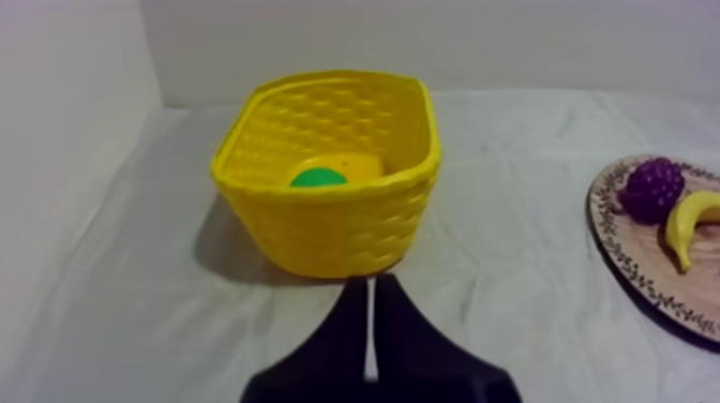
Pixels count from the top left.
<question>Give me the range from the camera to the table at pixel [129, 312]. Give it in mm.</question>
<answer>Approximately 348 millimeters.</answer>
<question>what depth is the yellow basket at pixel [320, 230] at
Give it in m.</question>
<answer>Approximately 0.319 meters.</answer>
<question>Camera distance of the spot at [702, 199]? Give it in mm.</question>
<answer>Approximately 366 millimeters.</answer>
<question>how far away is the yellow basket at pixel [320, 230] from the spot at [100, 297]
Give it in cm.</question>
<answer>Approximately 25.5 centimeters.</answer>
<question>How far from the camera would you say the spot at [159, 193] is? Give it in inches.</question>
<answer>Approximately 19.6 inches.</answer>
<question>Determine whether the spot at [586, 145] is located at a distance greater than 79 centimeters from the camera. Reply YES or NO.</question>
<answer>NO.</answer>
